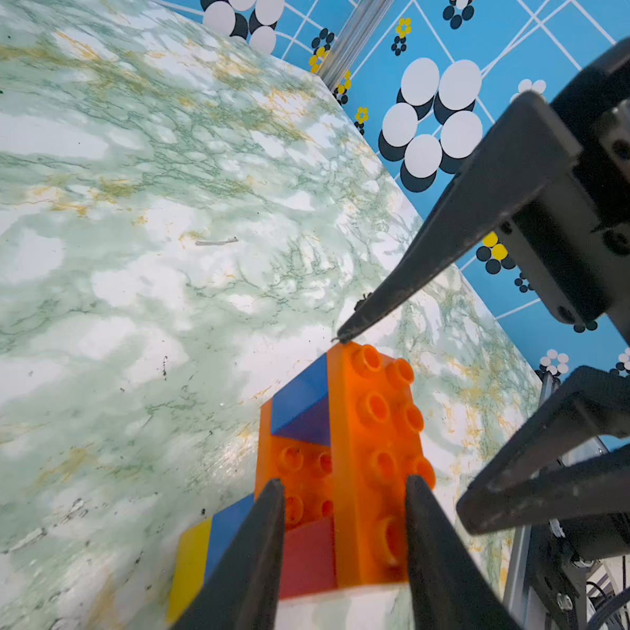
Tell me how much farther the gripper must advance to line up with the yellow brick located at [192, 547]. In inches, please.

1.2

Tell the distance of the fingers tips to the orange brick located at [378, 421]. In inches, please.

0.9

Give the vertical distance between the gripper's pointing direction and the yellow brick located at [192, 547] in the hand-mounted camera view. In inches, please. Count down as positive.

3.1

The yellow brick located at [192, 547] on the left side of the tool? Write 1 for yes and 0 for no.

1

